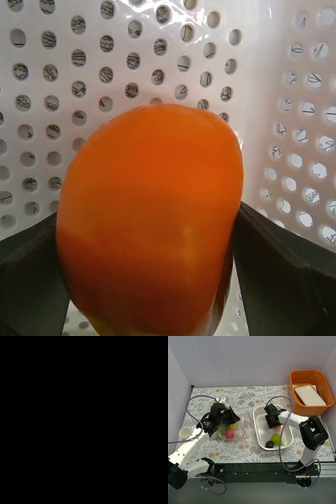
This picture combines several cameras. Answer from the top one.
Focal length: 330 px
1. fingertips—the orange fruit @ (x=151, y=225) distance, in centimetres? Answer in JSON.
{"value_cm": 5.1}
